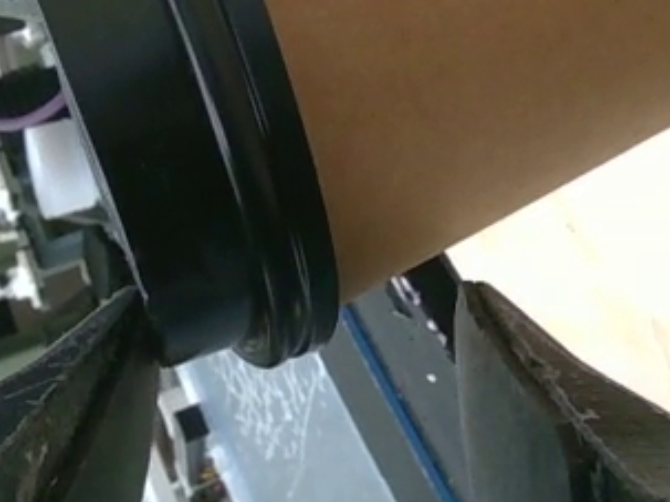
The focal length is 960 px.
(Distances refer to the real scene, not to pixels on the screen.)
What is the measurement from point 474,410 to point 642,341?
91 millimetres

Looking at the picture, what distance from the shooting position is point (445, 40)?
0.374 feet

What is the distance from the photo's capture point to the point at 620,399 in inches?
3.93

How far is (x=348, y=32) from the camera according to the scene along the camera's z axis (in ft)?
0.355

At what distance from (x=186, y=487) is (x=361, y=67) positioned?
2.825ft

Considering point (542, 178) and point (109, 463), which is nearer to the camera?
point (109, 463)

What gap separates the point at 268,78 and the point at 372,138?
0.050 feet

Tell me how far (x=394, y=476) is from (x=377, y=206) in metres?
0.298

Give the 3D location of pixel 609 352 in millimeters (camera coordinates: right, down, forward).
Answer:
(65, 24, 230)

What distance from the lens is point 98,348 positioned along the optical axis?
4.49 inches

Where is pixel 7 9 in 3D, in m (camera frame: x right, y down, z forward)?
(-0.053, -0.039, 0.151)

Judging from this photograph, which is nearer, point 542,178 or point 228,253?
point 228,253

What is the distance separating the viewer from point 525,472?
0.342 feet

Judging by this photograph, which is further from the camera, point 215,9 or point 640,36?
point 640,36

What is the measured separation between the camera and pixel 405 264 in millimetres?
130

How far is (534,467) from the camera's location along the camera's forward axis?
0.326 feet

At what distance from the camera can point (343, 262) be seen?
0.117 m

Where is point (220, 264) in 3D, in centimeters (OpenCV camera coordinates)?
(-1.3, 0.1, 11.1)

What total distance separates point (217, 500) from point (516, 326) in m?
0.883

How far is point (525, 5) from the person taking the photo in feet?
0.391

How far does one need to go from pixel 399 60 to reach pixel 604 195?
0.111 m
